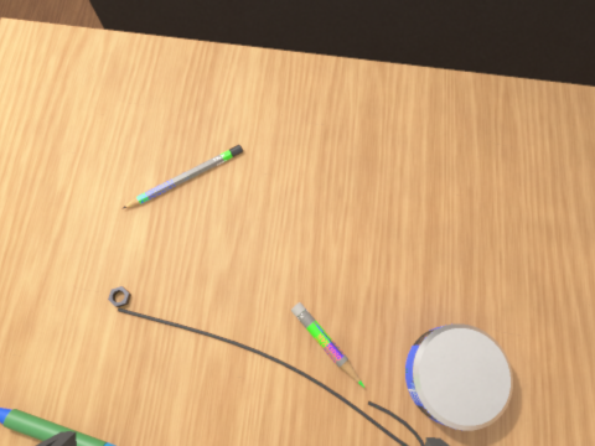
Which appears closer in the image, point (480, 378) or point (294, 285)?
point (480, 378)

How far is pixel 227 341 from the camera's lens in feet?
1.355

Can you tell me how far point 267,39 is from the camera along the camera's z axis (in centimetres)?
75.6

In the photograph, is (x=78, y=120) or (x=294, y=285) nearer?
(x=294, y=285)

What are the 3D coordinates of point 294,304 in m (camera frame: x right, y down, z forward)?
(-0.003, 0.075, 0.428)

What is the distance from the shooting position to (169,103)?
1.593 feet

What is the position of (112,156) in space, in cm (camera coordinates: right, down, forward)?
(-18.4, -6.6, 46.6)

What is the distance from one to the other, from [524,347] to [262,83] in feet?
1.213

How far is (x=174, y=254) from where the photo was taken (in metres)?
0.438

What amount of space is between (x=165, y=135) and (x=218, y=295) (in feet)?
0.570

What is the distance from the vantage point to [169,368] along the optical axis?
408 mm

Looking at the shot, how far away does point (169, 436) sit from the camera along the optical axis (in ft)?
1.287

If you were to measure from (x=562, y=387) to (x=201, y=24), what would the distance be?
69.0 cm

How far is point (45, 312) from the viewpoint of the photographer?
41.9cm

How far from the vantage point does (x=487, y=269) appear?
44.3 centimetres

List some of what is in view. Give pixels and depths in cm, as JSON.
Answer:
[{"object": "pencil", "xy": [185, 176], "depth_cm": 45.3}, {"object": "nut", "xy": [114, 294], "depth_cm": 42.2}, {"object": "marker", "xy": [325, 341], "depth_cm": 40.7}, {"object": "can", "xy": [459, 377], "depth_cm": 37.9}]

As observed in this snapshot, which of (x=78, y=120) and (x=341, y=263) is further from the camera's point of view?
(x=78, y=120)

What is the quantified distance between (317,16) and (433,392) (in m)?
0.557
